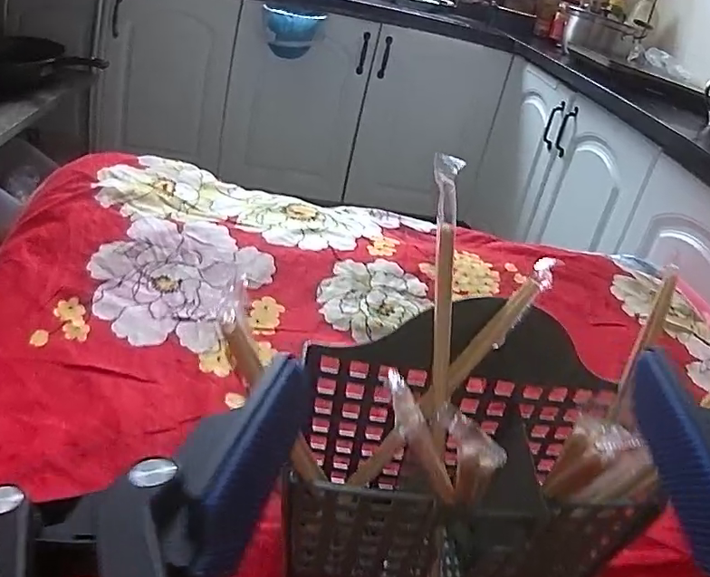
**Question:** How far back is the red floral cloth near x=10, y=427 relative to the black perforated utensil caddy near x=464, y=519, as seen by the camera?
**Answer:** Approximately 7.5 centimetres

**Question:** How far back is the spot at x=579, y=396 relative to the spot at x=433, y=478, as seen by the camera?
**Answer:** Approximately 7.0 centimetres

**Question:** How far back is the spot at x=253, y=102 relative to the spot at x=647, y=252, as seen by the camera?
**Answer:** Approximately 70.2 centimetres

